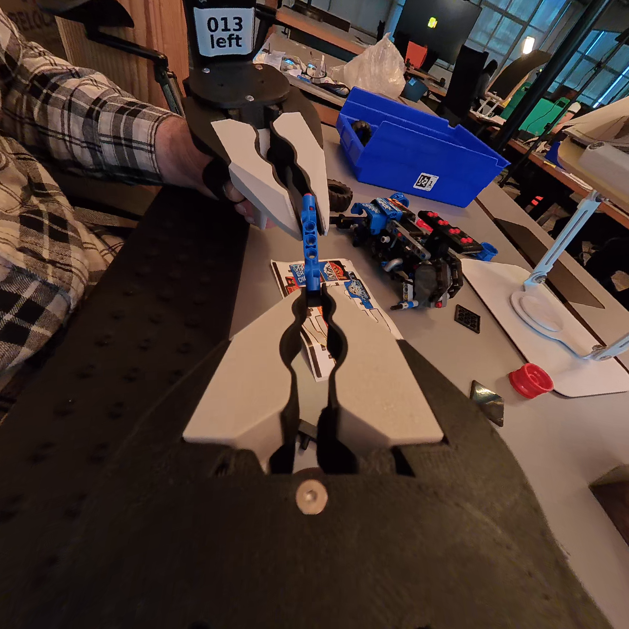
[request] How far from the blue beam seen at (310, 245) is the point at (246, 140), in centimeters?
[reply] 9.6 centimeters
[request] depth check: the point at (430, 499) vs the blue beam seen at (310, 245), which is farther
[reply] The blue beam seen at (310, 245)
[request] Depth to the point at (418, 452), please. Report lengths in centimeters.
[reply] 6.1 centimeters
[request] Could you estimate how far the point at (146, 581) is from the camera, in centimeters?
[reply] 4.0 centimeters
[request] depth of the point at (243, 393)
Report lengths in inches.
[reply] 2.9 inches
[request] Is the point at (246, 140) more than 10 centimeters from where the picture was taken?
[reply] Yes
